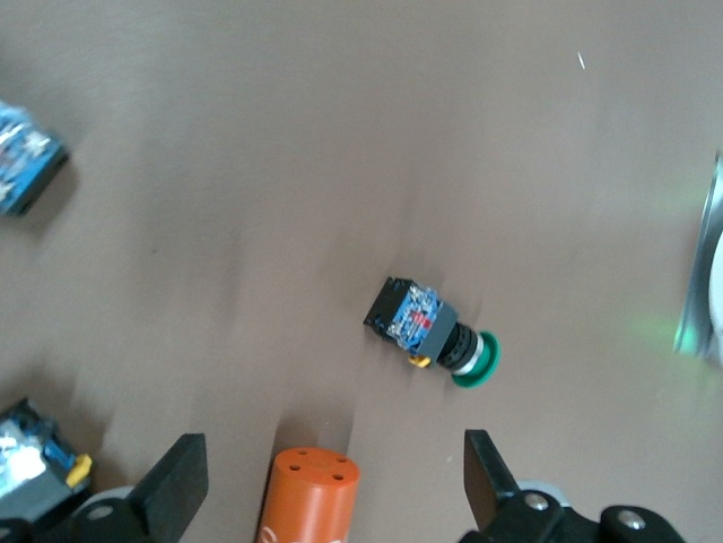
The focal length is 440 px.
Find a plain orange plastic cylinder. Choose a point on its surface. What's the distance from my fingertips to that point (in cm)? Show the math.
Where the fingertips would meet: at (337, 442), depth ≈ 16.4 cm
Plain orange plastic cylinder: at (307, 493), depth ≈ 20.8 cm
Ahead = object depth - fingertip depth = 20.8 - 16.4 = 4.4 cm
Right of the fingertips ≈ -1.7 cm
Down from the fingertips ≈ 4.2 cm
Total distance = sqrt(ahead^2 + right^2 + down^2) = sqrt(4.4^2 + (-1.7)^2 + 4.2^2) = 6.3 cm
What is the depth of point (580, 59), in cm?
32.3
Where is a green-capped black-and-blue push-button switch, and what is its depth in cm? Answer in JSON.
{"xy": [432, 330], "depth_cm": 24.5}
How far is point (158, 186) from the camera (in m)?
0.201
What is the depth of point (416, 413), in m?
0.277
